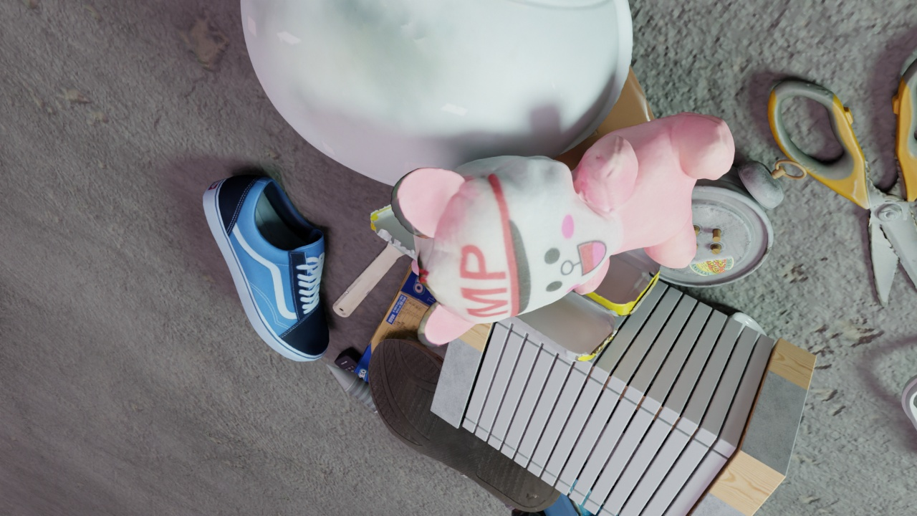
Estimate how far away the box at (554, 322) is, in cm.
51.6
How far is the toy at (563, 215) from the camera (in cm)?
41.7
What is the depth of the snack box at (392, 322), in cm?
73.6
